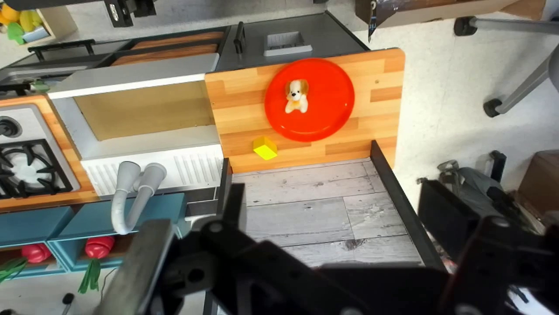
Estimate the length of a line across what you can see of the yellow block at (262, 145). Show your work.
Actual size ≈ 6.0 cm
Endpoints: (254, 139), (275, 156)
Size in pixels = √((275 - 254)² + (156 - 139)²) = 27 px
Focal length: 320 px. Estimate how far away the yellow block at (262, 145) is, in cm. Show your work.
Distance = focal length × actual size / size in pixels = 320 × 6.0 / 27 = 71.1 cm
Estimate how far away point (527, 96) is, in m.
1.303
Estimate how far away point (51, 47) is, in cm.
103.9
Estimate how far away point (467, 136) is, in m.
1.403
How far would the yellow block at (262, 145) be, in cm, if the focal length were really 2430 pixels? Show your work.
Distance = focal length × actual size / size in pixels = 2430 × 6.0 / 27 = 540.0 cm
